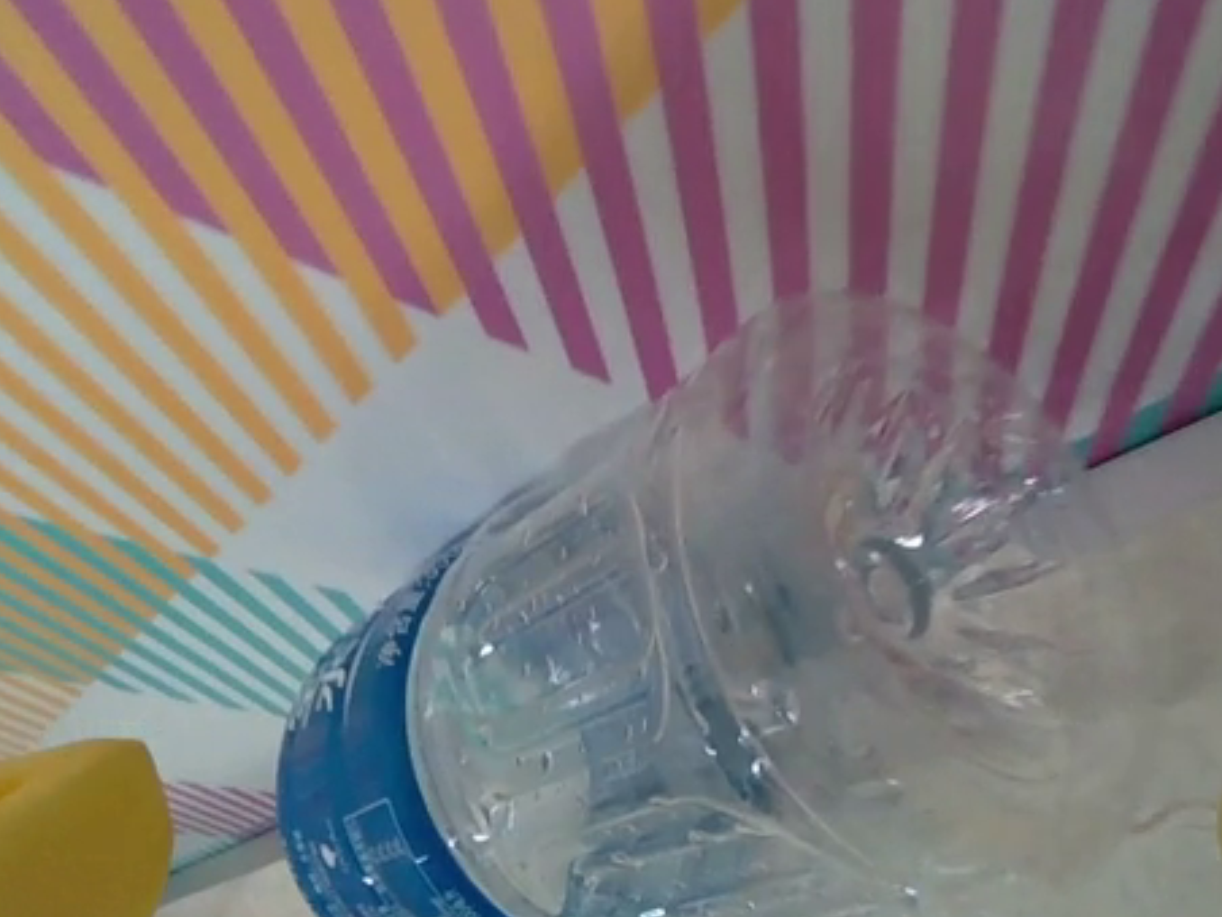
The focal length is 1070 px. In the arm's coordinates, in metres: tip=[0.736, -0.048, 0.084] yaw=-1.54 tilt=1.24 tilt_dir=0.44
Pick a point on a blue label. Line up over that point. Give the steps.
Blue label: at (371, 858)
Going straight down, the gripper lands at: (1078, 862)
Error right in the image ≈ -0.065 m
Error up in the image ≈ 0.004 m
Image right, in the arm's axes = (cos(yaw), sin(yaw)) = (cos(-1.54), sin(-1.54)) = (0.031, -1.000)
Image up, in the arm's axes = (-sin(yaw), cos(yaw)) = (1.000, 0.031)
Move = error right · image right + error up · image up = -0.065 · (0.031, -1.000) + 0.004 · (1.000, 0.031) = (0.002, 0.065) m
Target = tip + move = (0.736, -0.048) + (0.002, 0.065) = (0.738, 0.017) m
Length of the move = √(0.002² + 0.065²) = 0.065 m
Lined up before the move (within 0.02 m)? 0.065 ≥ 0.02, so no
